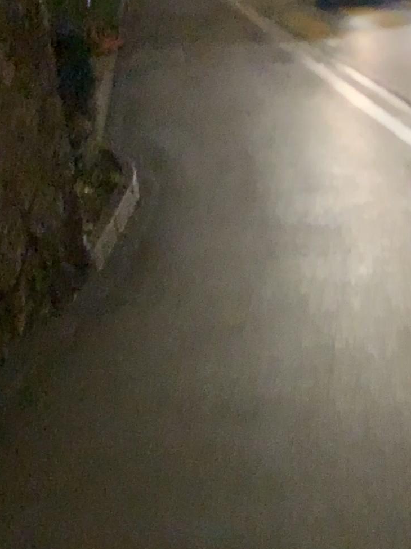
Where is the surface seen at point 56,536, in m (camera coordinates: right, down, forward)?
(-0.39, 0.68, 2.31)

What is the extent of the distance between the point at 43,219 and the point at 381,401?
1.72 meters

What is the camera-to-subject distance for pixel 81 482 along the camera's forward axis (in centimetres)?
254

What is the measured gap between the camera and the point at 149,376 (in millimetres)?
3141

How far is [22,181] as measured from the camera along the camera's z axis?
11.9 feet

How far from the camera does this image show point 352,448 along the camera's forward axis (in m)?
2.58

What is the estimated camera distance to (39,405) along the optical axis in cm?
302

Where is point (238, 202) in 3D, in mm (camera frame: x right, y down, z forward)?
(185, -396, 5028)

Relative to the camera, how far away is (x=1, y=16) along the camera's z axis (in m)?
3.52

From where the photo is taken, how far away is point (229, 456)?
260 centimetres

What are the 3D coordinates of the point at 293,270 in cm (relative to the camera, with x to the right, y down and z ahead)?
(39, -2, 399)

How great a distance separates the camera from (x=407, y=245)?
4186 mm

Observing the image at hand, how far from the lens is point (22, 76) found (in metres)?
3.67
